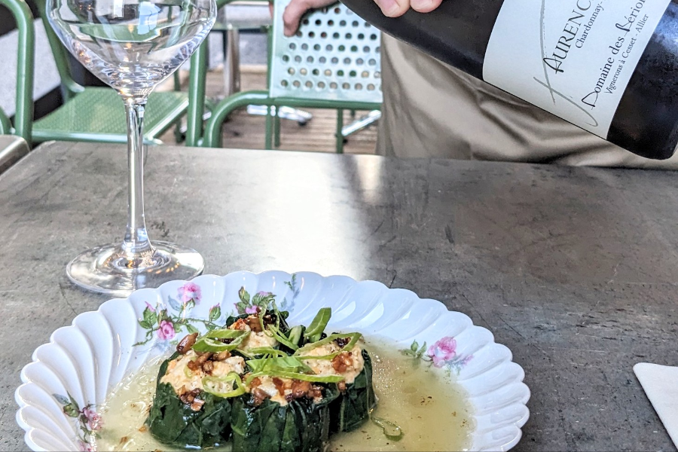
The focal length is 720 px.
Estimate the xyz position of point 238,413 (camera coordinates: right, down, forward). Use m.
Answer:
(-0.05, 0.10, 0.39)

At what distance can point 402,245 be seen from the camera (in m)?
0.72

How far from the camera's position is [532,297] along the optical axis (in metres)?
0.63

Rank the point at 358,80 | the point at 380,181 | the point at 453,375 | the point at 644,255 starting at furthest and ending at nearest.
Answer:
1. the point at 358,80
2. the point at 380,181
3. the point at 644,255
4. the point at 453,375

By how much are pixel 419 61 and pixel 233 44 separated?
2.33 meters

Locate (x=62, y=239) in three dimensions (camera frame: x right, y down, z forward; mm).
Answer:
(-269, 14, 697)

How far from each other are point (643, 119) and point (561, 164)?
32cm

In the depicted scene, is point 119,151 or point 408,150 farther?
point 408,150

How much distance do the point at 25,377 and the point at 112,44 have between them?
0.28 metres

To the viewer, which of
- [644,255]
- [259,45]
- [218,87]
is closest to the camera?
[644,255]

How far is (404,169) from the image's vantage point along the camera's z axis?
925 mm

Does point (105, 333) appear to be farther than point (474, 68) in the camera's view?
No

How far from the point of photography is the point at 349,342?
16.7 inches

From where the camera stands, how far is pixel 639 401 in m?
0.48

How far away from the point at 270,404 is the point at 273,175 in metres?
0.53

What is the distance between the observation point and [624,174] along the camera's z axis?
919 millimetres

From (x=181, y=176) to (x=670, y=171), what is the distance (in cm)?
62

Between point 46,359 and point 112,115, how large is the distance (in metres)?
1.35

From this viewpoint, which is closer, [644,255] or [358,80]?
[644,255]

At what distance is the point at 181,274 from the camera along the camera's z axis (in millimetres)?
632

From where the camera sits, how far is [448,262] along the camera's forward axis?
69 cm

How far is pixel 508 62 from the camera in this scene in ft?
2.09

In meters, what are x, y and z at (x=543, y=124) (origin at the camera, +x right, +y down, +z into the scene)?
(0.28, -0.14, 0.98)
